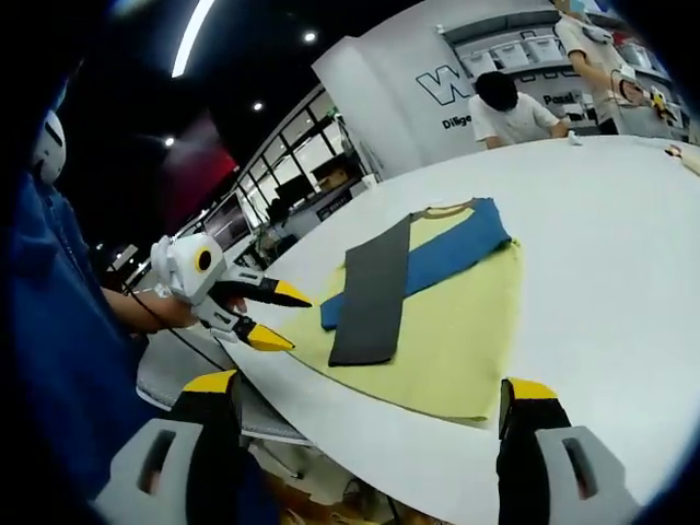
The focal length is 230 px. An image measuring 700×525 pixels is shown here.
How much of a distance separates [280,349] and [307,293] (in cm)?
26.6

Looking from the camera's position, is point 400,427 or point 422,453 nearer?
point 422,453

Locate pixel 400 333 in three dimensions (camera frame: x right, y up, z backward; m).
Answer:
(0.046, -0.069, -0.265)

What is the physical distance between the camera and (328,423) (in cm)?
20.4

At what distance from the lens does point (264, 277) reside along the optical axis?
0.29 metres

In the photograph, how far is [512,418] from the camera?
0.07m

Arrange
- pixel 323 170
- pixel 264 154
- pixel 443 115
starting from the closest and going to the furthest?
pixel 443 115 < pixel 323 170 < pixel 264 154

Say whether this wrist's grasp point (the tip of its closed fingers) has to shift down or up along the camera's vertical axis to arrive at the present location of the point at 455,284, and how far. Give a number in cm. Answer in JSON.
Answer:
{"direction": "up", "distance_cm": 4.2}

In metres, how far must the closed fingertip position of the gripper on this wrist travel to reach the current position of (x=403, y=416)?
0.09

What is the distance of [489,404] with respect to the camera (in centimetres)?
14.3

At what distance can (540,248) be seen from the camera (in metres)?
0.25

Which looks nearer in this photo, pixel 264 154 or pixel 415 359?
pixel 415 359

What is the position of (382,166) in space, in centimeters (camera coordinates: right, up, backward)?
(25.2, 135.4, -269.4)

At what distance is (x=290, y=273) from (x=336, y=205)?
2028 millimetres

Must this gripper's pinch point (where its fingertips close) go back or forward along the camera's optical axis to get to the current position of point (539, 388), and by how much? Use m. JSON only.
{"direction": "back", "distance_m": 0.053}

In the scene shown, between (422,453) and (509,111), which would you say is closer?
(422,453)

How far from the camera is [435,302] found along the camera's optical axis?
0.28 m

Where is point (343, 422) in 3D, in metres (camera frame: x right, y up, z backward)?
(-0.018, -0.149, -0.198)

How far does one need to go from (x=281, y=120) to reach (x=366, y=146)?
2319mm

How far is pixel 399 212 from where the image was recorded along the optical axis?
65.5 centimetres

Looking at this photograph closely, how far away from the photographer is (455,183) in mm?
649

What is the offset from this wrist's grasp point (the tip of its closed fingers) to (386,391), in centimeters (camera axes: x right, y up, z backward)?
(1.3, -6.0, -8.1)

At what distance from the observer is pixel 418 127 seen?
231.3 centimetres

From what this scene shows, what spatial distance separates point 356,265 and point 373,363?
24.6 cm

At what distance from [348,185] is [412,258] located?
2.36 metres

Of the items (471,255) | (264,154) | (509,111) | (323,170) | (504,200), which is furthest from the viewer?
(264,154)

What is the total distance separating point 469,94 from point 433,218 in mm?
2459
